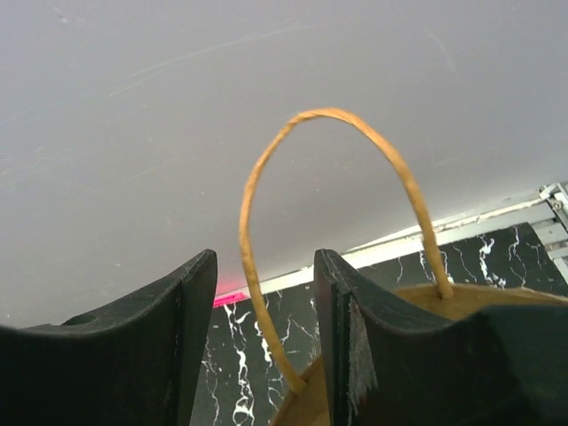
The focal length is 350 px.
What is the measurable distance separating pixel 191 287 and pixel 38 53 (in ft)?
0.625

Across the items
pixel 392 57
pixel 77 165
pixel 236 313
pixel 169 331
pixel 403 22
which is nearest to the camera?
pixel 169 331

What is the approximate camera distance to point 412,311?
77 millimetres

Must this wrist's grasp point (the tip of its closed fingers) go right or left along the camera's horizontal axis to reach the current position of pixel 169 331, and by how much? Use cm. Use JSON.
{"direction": "left", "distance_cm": 1.8}

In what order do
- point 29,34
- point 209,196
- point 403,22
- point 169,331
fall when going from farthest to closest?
point 209,196 > point 403,22 > point 29,34 > point 169,331

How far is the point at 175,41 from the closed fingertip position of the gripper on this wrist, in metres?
0.146

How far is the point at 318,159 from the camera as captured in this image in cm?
31.4

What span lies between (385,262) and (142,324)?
0.403m

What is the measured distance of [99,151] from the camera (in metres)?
0.265

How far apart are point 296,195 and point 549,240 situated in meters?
0.302

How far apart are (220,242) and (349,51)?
0.809ft

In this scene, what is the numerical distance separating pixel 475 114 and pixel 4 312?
592 mm

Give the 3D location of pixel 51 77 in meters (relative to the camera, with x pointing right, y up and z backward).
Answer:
(-0.144, 0.085, -0.212)

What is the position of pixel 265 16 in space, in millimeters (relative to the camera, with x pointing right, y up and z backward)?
(-11, 117, -203)

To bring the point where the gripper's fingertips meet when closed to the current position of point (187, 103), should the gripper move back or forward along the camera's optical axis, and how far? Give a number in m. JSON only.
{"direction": "forward", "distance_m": 0.094}

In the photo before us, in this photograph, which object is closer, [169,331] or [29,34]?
[169,331]

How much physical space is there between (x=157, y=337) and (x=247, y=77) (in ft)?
0.663

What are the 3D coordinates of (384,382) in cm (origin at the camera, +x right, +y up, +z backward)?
(1.8, -3.0, -6.2)

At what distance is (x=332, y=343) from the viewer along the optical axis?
10.7cm

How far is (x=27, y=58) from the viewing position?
0.200 meters

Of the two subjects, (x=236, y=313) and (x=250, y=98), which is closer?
(x=250, y=98)

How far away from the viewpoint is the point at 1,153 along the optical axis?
250 mm

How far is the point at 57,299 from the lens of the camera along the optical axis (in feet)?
1.452

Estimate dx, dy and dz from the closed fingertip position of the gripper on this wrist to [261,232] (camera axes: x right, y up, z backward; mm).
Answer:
(-18, -1, -247)

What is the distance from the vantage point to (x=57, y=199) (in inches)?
11.75

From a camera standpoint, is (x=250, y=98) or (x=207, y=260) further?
(x=250, y=98)

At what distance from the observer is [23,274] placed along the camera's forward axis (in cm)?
38.4
